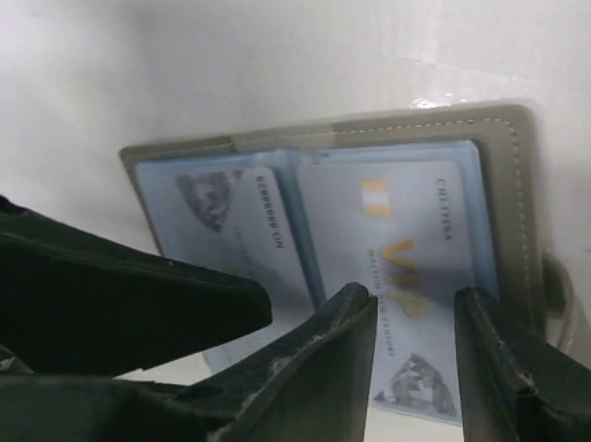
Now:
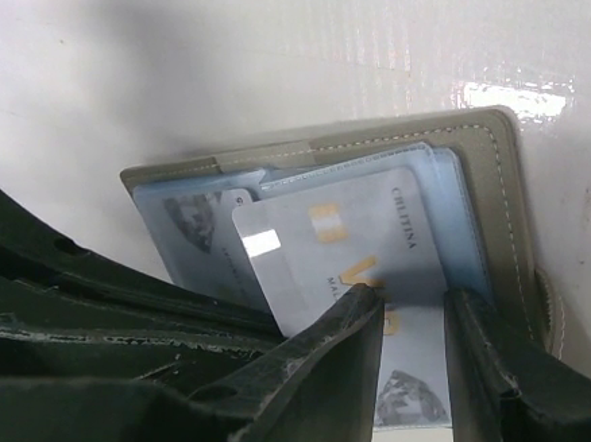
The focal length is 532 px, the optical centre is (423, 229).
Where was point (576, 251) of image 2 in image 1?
[585, 240]
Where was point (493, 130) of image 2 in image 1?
[513, 123]
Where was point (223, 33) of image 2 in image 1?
[240, 15]
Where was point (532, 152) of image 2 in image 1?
[550, 146]
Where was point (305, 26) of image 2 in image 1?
[331, 14]
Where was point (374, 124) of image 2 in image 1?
[394, 113]
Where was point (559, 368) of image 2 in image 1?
on the gripper
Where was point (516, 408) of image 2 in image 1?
on the gripper
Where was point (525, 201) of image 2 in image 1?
[539, 192]
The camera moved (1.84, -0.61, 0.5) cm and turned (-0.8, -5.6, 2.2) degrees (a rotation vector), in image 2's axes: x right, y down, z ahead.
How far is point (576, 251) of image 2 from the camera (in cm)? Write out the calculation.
In image 1: (585, 240)
Lens distortion: small
Without the rotation = (585, 240) rotated by (0.8, 5.6, -2.2) degrees = (644, 225)
Parallax in x = 644 − 576 = 68 px
Pixels from centre = 644 − 423 = 221 px
Depth = (focal length × move right − pixels from centre × move ahead) ÷ parallax = (532 × 1.84 − 221 × 0.5) ÷ 68 = (978.88 − 110.5) ÷ 68 = 868.38 ÷ 68 = 12.8 cm
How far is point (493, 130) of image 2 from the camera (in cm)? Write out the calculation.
In image 1: (513, 123)
Lens distortion: small
Without the rotation = (513, 123) rotated by (0.8, 5.6, -2.2) degrees = (563, 108)
Parallax in x = 563 − 493 = 70 px
Pixels from centre = 563 − 423 = 140 px
Depth = (focal length × move right − pixels from centre × move ahead) ÷ parallax = (532 × 1.84 − 140 × 0.5) ÷ 70 = (978.88 − 70) ÷ 70 = 908.88 ÷ 70 = 13.0 cm
